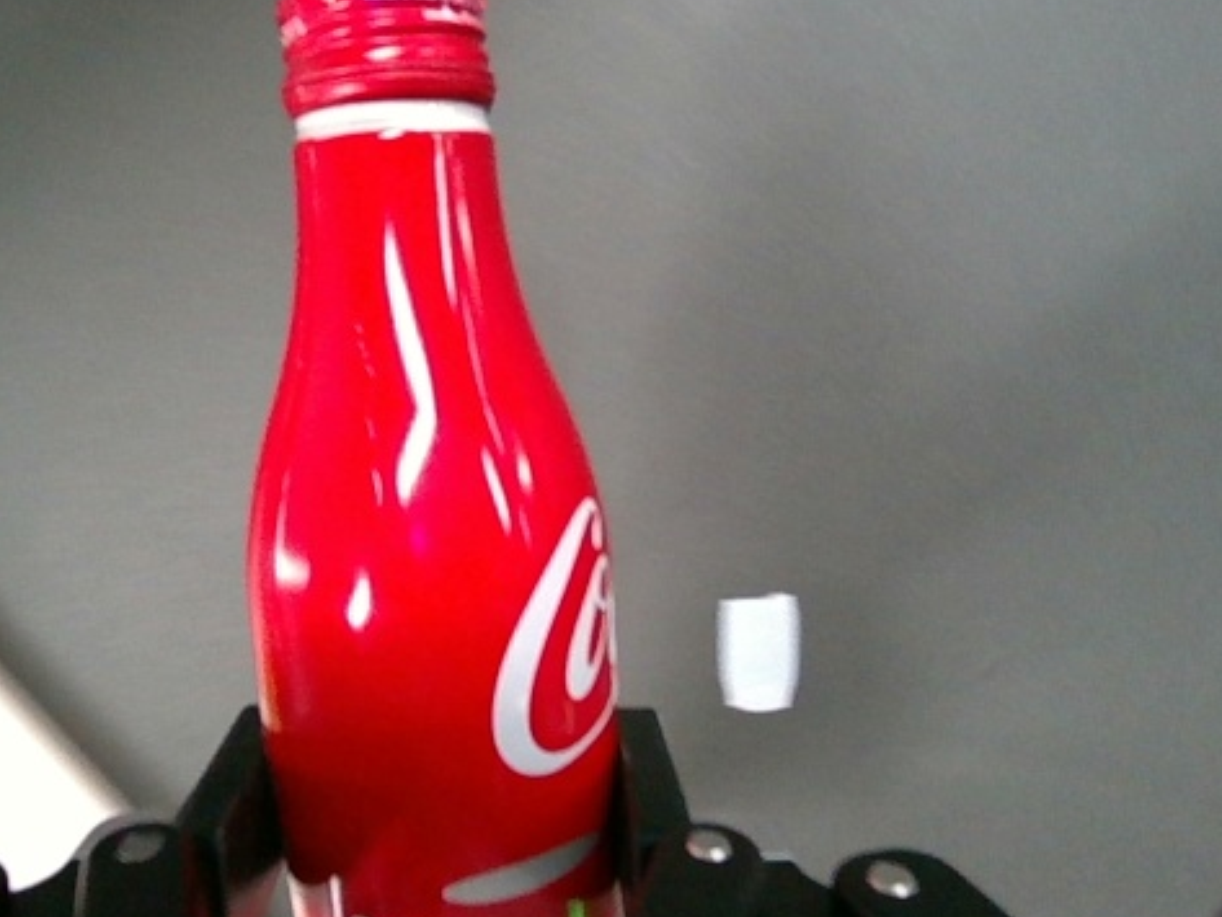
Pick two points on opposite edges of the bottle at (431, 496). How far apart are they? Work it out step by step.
Real size ≈ 4.2 cm
Edge pixels: (254, 503), (595, 491)
Apparent size = √((595 − 254)² + (503 − 491)²) = 341 px
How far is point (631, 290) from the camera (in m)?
0.25
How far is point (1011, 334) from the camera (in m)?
0.24
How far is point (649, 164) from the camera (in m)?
0.25
